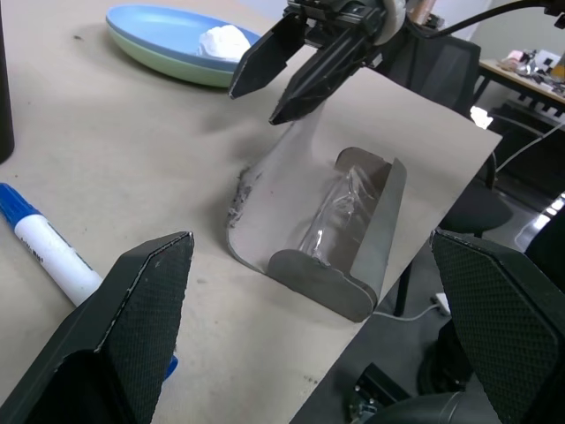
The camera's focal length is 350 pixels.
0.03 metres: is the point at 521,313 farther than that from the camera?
Yes.
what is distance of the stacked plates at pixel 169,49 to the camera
About 0.300 metres.
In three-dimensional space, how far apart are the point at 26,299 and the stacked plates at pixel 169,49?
About 0.249 metres.
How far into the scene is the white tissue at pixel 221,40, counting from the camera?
About 0.342 metres.
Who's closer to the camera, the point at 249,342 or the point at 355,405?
The point at 249,342.
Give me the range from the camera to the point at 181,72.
About 0.313 metres.
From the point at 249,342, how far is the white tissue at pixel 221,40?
About 0.309 metres.
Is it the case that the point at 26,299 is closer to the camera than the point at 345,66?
Yes.
